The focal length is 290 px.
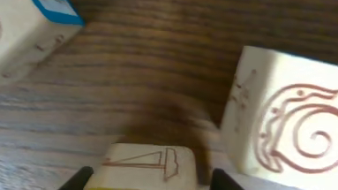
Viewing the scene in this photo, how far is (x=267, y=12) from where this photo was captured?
94 millimetres

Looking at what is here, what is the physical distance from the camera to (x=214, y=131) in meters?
0.103

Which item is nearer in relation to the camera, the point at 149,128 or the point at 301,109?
the point at 301,109

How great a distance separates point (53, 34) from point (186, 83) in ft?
0.151

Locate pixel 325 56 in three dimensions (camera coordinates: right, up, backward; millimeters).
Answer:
(51, 13, -96)

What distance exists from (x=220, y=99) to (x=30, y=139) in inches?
2.83

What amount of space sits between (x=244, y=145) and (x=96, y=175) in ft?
0.132

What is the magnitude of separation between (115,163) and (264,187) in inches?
2.17

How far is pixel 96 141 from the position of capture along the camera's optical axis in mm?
105

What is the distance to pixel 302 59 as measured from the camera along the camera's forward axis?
0.066 m

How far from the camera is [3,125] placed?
105 mm

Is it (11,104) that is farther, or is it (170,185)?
(11,104)

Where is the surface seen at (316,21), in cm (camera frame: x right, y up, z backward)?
(4.7, 2.4, -9.4)

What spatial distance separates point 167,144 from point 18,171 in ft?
0.194

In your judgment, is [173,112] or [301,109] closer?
[301,109]

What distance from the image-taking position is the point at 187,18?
9.5 centimetres

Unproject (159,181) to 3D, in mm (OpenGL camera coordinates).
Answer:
(-3, -23, -78)

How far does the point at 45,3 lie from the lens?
7.3 cm

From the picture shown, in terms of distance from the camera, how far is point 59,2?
3.32 inches

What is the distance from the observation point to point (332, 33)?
0.310 feet
